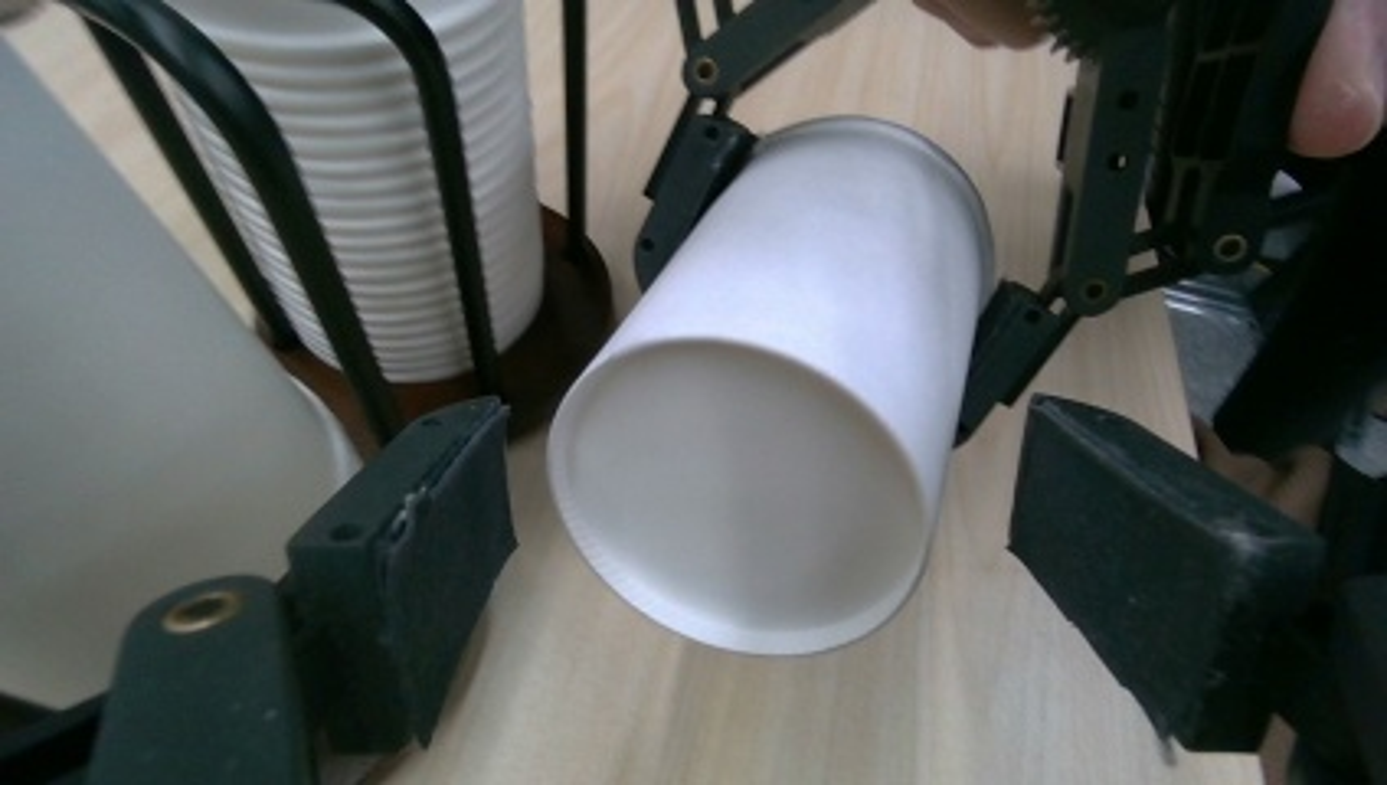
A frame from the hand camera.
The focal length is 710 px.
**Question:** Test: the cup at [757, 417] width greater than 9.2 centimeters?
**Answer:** No

